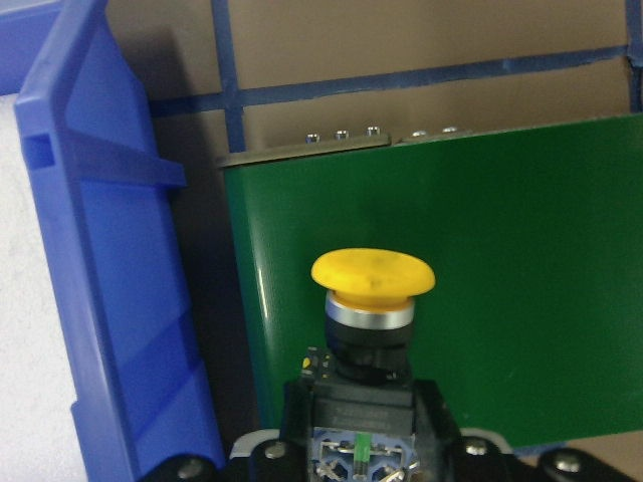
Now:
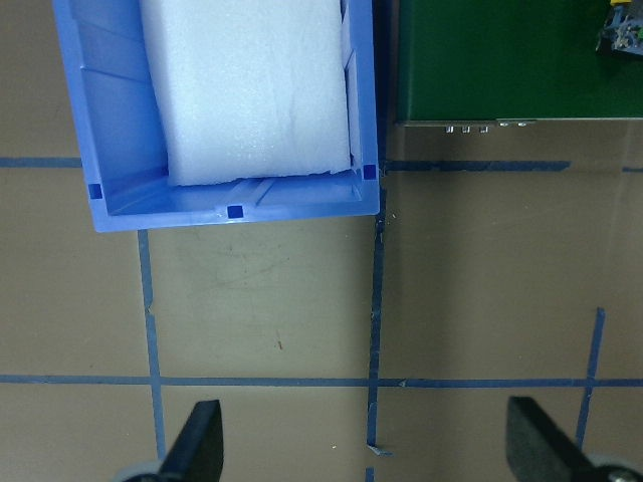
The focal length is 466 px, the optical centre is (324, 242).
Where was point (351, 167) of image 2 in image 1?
out of view
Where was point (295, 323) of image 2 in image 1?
out of view
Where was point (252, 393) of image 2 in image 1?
out of view
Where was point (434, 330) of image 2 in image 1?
out of view
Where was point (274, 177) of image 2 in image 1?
out of view
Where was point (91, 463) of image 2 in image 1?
out of view
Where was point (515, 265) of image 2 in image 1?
out of view
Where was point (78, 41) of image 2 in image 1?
out of view
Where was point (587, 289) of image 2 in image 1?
out of view
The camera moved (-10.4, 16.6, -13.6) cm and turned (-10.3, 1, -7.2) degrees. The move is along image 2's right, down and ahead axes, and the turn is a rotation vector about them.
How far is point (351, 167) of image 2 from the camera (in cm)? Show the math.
In image 1: out of view, so can't triangulate
Depth ≈ 42.1 cm
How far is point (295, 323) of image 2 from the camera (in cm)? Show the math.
In image 1: out of view, so can't triangulate
Depth ≈ 49.8 cm
